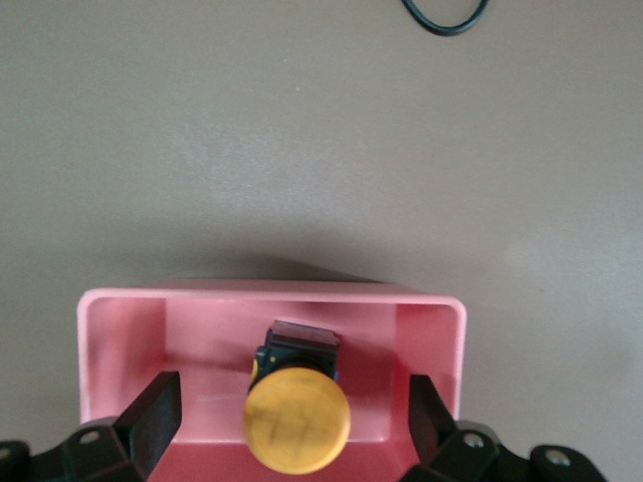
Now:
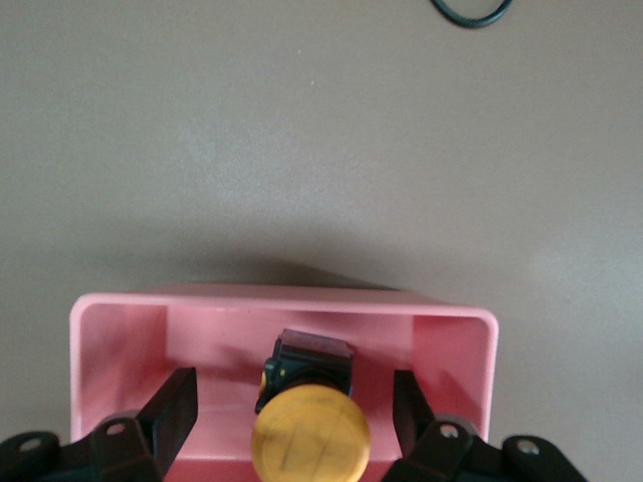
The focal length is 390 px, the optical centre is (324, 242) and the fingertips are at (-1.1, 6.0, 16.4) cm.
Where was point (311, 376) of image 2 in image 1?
[298, 361]
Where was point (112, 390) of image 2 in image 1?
[116, 377]
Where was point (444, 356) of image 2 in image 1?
[420, 341]
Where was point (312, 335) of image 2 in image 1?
[302, 326]
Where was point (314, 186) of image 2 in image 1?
[301, 186]
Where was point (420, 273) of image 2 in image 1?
[402, 266]
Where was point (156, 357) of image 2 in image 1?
[156, 348]
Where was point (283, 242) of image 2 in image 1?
[273, 239]
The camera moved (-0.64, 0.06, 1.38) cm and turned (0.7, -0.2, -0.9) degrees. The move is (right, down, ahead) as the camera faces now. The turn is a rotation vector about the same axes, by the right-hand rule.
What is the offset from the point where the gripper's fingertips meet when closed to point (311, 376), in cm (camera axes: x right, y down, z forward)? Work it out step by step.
Same point in image 1: (298, 361)
Lens distortion: small
Corrected for the turn = (298, 361) rotated by (-0.7, 0.2, 0.9) degrees = (297, 366)
Disparity in x = 297 - 311 = -14 px
Pixels from centre = 297 - 324 = -27 px
Depth = (focal length × move right - pixels from centre × move ahead) / disparity = (390 × (-0.64) - (-27) × 1.38) / (-14) = (-249.6 - (-37.26)) / (-14) = -212.34 / (-14) = 15.2 cm
Right of the camera = (x - centre x) × depth / focal length = (311 - 324) × 15.2 / 390 = -0.5 cm
Down from the camera = (y - centre y) × depth / focal length = (376 - 242) × 15.2 / 390 = 5.2 cm
Offset = (right, down, depth) - fingertips = (-0.5, 5.2, 15.2) - (-1.1, 6.0, 16.4) = (0.6, -0.8, -1.2) cm
Between the fingers? yes
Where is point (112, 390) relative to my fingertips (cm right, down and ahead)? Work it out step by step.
Same point in image 1: (116, 377)
Lens distortion: small
Corrected for the turn = (116, 377) rotated by (-0.7, 0.2, 0.9) degrees = (115, 379)
Disparity in y = 379 - 390 = -11 px
Pixels from centre = 379 - 242 = 137 px
Depth = (focal length × move down - pixels from centre × move ahead) / disparity = (390 × 0.06 - 137 × 1.38) / (-11) = (23.4 - 189.06) / (-11) = -165.66 / (-11) = 15.1 cm
Right of the camera = (x - centre x) × depth / focal length = (112 - 324) × 15.1 / 390 = -8.2 cm
Down from the camera = (y - centre y) × depth / focal length = (390 - 242) × 15.1 / 390 = 5.7 cm
Offset = (right, down, depth) - fingertips = (-8.2, 5.7, 15.1) - (-1.1, 6.0, 16.4) = (-7.1, -0.3, -1.3) cm
Between the fingers? no
